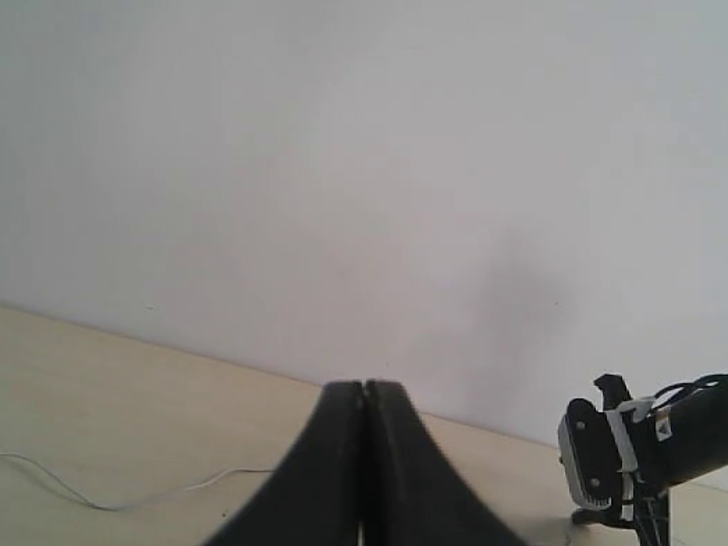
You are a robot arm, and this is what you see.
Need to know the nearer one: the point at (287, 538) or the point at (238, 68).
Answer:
point at (287, 538)
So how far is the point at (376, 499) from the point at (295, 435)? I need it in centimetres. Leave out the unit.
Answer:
55.7
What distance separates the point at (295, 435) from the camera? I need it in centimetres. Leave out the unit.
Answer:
63.2
